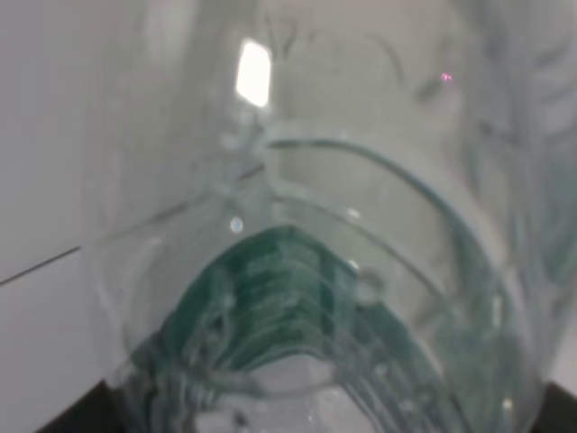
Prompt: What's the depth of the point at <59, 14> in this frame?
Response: 32.6 centimetres

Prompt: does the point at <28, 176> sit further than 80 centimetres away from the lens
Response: nope

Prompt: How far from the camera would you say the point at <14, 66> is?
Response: 32.6 centimetres

